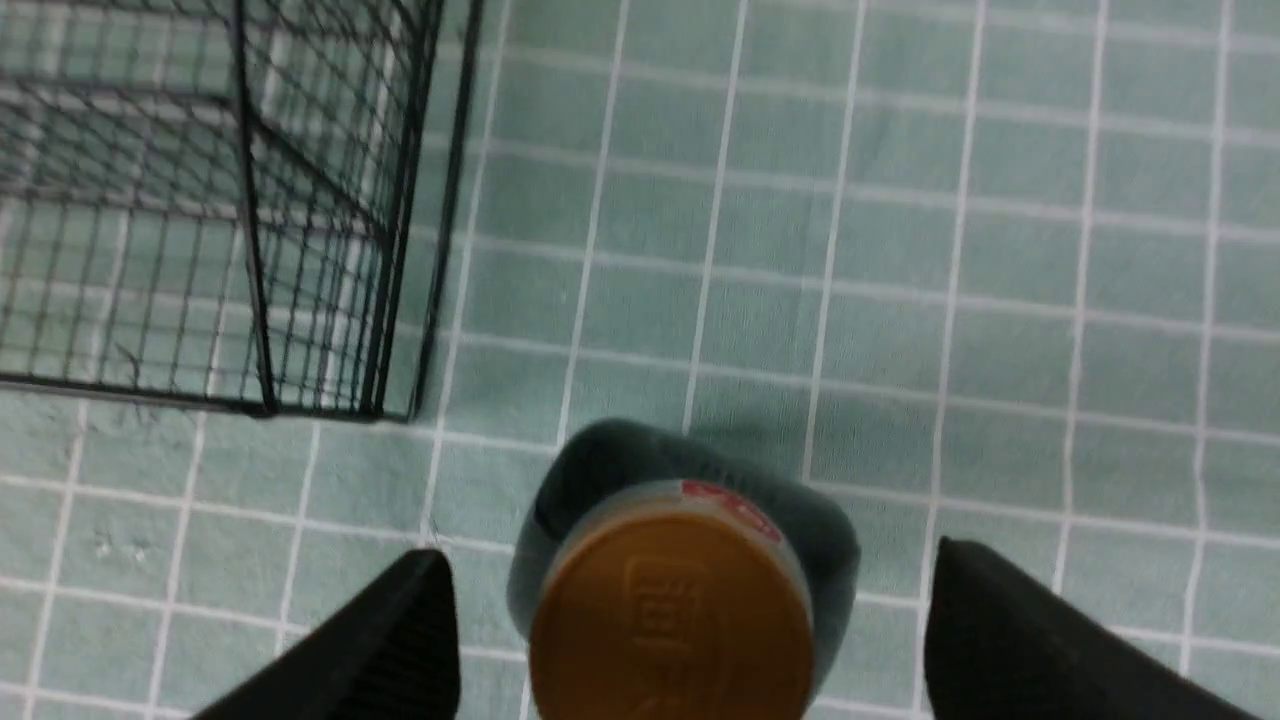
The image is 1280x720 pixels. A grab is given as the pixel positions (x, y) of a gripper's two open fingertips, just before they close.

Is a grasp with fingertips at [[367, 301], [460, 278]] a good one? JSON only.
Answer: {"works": true}

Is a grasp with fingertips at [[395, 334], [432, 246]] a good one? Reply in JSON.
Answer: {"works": false, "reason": "too_narrow"}

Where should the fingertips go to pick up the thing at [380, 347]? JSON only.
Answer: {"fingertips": [[349, 284], [467, 285]]}

